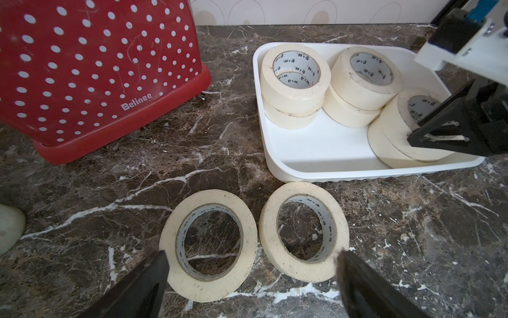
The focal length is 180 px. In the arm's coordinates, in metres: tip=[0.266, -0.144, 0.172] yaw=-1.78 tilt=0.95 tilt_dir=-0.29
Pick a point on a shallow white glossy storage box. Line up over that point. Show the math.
Shallow white glossy storage box: pixel (325, 151)
Spot straight below the gripper: (240, 258)
Gap right in the picture ≈ 0.151 m
Gap up in the picture ≈ 0.160 m
Picture right, in the arm's axes = (cos(yaw), sin(yaw)) = (cos(-1.78), sin(-1.78)) = (-0.208, -0.978)
Picture up, in the arm's axes = (-sin(yaw), cos(yaw)) = (0.978, -0.208)
Move = gap right × picture right + gap up × picture up = 0.151 × (-0.208, -0.978) + 0.160 × (0.978, -0.208) = (0.125, -0.181) m
Target = tip + move = (0.266, -0.144) + (0.125, -0.181) = (0.391, -0.325) m
Length of the move = √(0.125² + (-0.181)²) = 0.220 m
Lined up before the move (within 0.02 m)? 0.220 ≥ 0.02, so no
